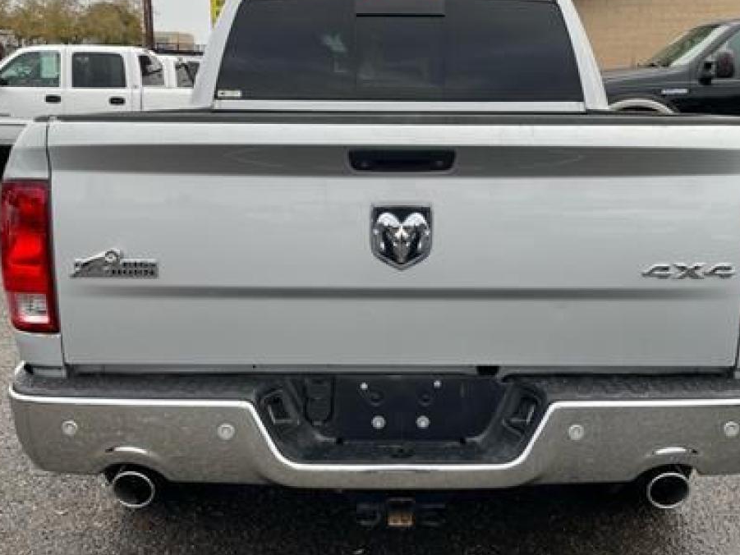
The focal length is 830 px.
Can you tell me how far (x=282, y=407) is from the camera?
2343 millimetres

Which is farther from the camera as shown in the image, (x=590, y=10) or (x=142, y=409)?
(x=590, y=10)

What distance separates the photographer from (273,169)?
2.20 metres

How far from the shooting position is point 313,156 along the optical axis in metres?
2.18

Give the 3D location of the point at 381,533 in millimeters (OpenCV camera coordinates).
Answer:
(46, 962, 3141)

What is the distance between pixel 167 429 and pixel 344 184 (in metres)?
0.81

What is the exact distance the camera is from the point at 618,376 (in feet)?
7.63

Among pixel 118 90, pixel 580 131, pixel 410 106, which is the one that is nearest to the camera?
pixel 580 131

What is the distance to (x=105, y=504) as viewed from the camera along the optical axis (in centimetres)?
341

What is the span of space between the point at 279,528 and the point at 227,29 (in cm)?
221

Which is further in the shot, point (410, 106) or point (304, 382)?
point (410, 106)

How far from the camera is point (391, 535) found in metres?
3.13

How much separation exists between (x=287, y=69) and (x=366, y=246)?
175 cm

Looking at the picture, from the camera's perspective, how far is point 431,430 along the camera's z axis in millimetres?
2343

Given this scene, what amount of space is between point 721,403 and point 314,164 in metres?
1.26

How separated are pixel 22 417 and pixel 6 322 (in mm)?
3918

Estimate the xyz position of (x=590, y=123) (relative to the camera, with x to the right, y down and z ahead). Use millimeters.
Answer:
(601, -419, 2220)

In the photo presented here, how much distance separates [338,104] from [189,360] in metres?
1.63

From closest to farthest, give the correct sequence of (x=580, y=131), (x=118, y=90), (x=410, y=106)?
(x=580, y=131), (x=410, y=106), (x=118, y=90)

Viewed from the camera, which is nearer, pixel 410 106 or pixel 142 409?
pixel 142 409

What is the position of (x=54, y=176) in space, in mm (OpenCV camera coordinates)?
(-826, -267, 2225)

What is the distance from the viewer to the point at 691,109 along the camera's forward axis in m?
9.50

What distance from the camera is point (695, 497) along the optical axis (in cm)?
335
